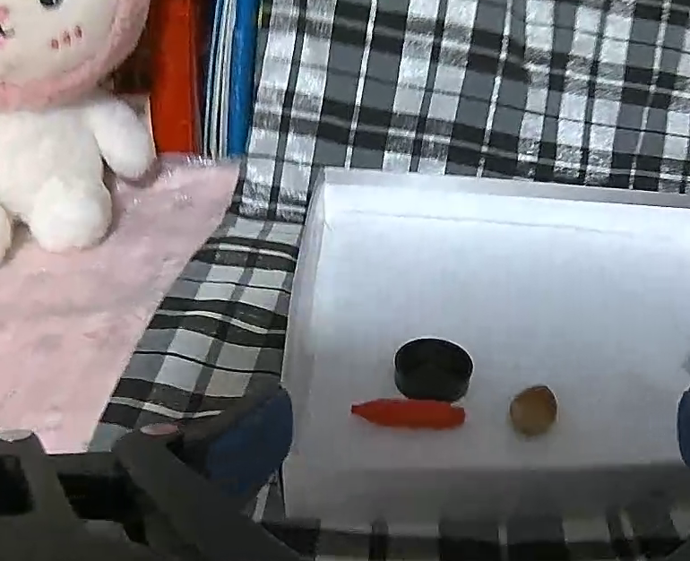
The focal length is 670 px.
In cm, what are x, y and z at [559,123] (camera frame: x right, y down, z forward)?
(14.2, -10.6, 42.3)

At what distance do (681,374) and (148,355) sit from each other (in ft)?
0.843

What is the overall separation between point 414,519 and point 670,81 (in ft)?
1.176

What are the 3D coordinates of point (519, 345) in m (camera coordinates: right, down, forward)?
(0.085, 0.033, 0.322)

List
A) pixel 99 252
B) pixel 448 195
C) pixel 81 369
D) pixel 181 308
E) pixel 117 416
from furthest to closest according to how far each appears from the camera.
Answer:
pixel 448 195
pixel 99 252
pixel 181 308
pixel 81 369
pixel 117 416

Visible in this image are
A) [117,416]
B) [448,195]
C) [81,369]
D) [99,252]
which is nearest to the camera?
[117,416]

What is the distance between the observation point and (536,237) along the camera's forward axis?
40.3cm

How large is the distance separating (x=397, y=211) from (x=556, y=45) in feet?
0.510

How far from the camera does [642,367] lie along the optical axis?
1.003 feet

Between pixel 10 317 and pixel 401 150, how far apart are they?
259 mm

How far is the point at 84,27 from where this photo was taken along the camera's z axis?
12.56 inches

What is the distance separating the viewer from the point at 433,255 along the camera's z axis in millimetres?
383

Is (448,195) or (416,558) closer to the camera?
(416,558)

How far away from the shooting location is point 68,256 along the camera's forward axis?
1.221 ft

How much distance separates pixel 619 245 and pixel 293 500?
0.906ft

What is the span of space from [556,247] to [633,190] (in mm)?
100

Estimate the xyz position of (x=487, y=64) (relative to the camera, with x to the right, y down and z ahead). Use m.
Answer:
(0.087, -0.136, 0.399)

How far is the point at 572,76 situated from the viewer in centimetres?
41.7

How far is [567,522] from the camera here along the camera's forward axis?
0.763ft

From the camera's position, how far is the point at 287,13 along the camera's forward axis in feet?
1.298

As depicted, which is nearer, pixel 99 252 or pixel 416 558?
pixel 416 558

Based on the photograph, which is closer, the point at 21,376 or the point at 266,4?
the point at 21,376

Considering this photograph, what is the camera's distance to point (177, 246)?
15.28 inches
